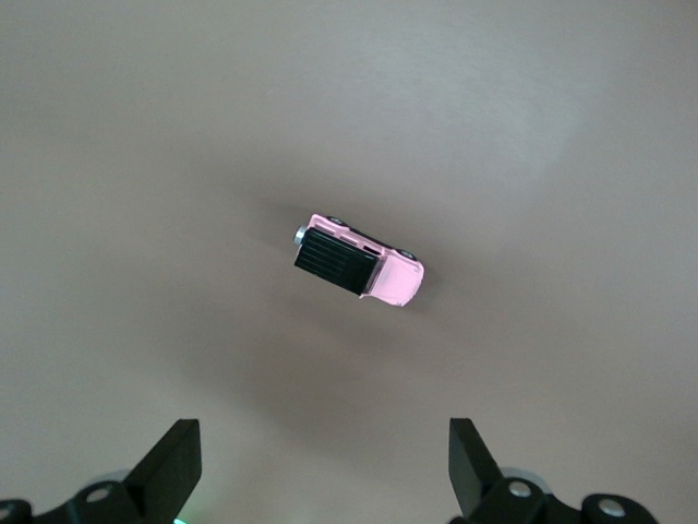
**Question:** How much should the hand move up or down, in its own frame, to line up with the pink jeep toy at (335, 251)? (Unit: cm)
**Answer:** up: 5.6 cm

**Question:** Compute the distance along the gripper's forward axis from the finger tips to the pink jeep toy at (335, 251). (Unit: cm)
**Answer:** around 23.0 cm

